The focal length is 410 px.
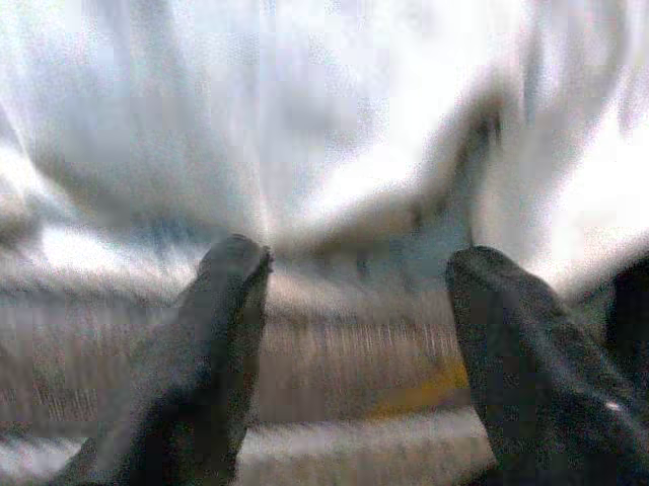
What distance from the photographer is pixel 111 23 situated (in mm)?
93

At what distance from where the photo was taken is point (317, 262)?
0.463 feet

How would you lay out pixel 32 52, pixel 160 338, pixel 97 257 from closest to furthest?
1. pixel 160 338
2. pixel 32 52
3. pixel 97 257

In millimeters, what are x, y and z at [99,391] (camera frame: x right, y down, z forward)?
(-74, 50, 136)

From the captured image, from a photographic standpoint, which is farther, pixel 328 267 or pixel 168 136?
pixel 328 267

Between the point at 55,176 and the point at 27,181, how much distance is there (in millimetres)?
10

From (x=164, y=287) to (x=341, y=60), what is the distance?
0.083 m

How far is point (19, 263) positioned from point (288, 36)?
0.099m

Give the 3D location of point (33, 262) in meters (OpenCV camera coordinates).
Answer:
(-0.085, 0.007, 0.120)

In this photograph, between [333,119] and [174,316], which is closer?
[174,316]

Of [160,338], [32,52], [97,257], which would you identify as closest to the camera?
[160,338]

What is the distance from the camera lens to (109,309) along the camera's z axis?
12.6 centimetres

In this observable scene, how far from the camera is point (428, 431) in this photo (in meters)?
0.188

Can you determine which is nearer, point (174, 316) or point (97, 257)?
point (174, 316)

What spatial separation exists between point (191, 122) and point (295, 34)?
34mm

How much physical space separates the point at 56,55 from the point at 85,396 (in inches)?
4.09

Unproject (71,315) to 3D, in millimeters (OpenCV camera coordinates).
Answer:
(-76, 23, 124)

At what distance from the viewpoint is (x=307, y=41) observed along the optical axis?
0.094m

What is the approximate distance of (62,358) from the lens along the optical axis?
0.128 m

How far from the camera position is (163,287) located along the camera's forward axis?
0.416 ft

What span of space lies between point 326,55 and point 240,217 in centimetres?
5.5

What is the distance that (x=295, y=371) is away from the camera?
0.150 metres

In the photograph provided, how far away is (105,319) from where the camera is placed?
0.126 m
